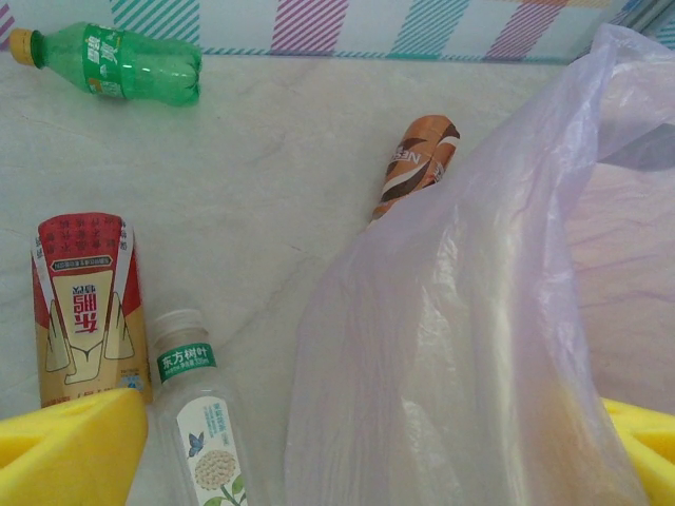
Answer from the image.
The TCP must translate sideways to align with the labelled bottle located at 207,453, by 7.8 cm left.
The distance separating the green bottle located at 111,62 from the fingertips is 40.0 cm.
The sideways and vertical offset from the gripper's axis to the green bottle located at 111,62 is 19.9 cm left and 6.6 cm up.
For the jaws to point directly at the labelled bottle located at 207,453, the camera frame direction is down.
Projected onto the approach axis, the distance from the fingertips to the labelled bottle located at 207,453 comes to 10.8 cm.
